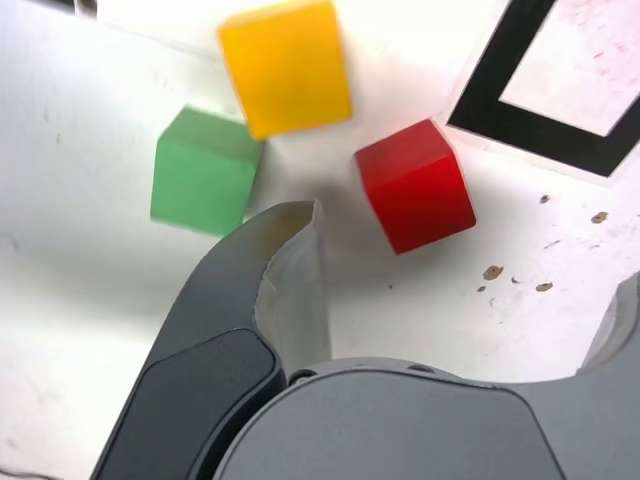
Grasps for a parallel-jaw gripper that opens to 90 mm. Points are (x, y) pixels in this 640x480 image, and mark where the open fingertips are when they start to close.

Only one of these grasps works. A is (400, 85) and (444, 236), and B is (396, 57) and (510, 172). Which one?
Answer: A

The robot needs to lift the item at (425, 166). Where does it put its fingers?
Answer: [[351, 200], [471, 149]]

